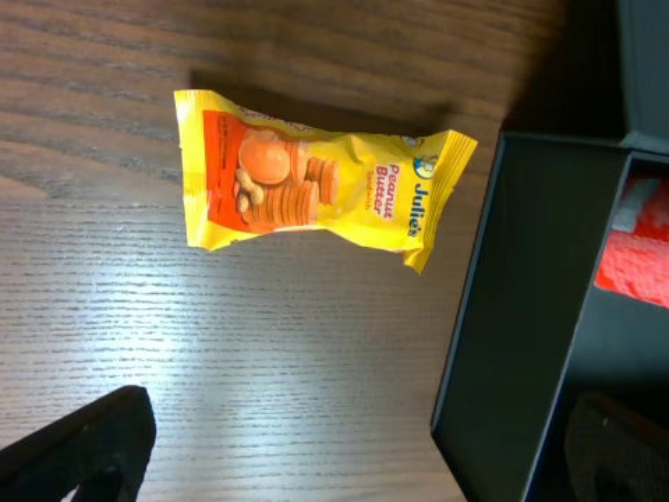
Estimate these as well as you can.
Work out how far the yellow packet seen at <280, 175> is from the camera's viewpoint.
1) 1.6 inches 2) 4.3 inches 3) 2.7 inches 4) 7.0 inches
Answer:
4
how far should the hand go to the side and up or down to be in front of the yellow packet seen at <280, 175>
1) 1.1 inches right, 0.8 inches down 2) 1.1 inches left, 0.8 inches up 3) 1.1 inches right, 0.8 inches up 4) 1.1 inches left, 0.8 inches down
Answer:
2
